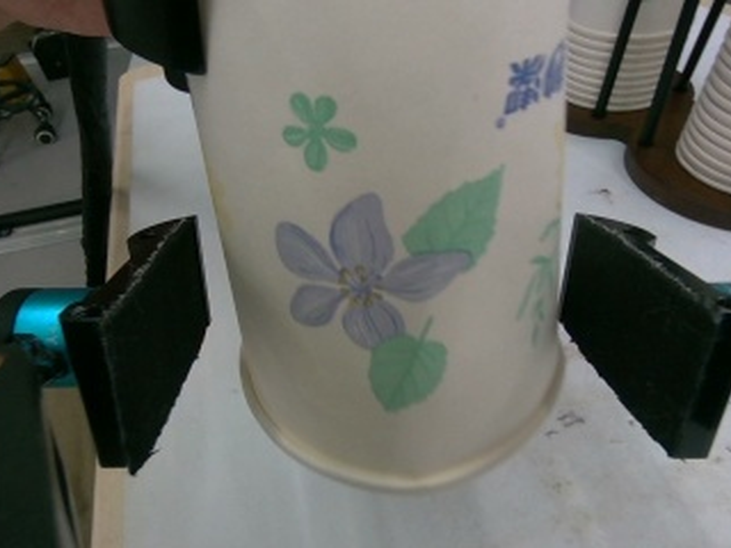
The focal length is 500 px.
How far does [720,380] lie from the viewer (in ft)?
0.247

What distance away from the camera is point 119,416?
2.85 inches

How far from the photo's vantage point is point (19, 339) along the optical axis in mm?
77

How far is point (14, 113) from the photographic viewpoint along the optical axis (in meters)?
1.743

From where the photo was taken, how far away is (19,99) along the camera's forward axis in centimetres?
171.4

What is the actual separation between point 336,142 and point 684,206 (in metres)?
0.252

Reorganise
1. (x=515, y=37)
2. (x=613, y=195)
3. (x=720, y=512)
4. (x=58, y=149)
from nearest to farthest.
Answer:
(x=515, y=37) < (x=720, y=512) < (x=613, y=195) < (x=58, y=149)

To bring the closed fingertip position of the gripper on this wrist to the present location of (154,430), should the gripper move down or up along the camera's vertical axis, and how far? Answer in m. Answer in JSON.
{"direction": "down", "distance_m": 0.020}

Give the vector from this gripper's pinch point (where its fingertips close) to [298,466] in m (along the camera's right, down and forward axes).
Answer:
(-0.028, 0.063, 0.065)

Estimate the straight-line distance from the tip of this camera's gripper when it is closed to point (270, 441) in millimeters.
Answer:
100

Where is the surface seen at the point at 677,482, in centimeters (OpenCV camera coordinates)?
(10.2, 6.9, 16.7)

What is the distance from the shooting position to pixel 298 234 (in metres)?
0.074

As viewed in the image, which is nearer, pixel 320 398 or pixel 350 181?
pixel 350 181

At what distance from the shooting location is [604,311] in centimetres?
9.8

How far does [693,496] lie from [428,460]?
0.115 metres

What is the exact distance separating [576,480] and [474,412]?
0.305ft

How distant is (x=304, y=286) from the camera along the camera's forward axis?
0.077 meters

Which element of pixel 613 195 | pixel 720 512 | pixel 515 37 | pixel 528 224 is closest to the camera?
pixel 515 37

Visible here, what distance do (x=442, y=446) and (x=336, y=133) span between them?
69mm

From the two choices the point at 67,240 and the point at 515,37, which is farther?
the point at 67,240

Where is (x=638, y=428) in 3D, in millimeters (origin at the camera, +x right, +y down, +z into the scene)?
(97, 55, 181)

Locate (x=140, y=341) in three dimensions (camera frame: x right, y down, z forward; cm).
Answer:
(-3.6, 1.1, 7.9)

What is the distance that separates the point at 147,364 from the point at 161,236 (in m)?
0.027

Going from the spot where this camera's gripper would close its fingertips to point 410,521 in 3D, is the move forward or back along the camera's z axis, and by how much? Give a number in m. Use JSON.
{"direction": "forward", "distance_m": 0.050}

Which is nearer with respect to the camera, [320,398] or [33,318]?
[33,318]

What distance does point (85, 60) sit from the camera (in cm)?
25.8

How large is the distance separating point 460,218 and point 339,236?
1.7 cm
